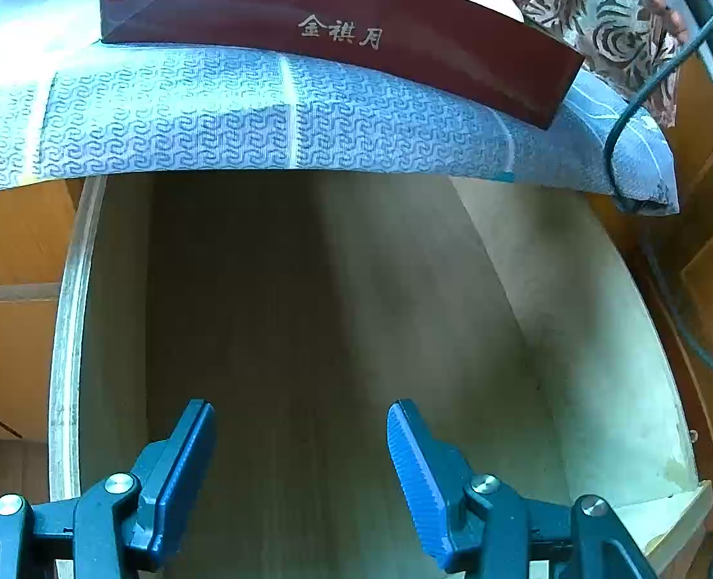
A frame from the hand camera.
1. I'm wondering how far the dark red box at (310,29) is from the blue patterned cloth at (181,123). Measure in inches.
3.3 in
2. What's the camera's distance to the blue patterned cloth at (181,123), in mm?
127 mm
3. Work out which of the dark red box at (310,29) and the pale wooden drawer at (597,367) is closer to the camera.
the dark red box
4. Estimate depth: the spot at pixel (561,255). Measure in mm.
275 mm
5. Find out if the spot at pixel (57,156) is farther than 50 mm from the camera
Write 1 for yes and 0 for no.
1
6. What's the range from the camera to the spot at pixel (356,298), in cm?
29.7 cm
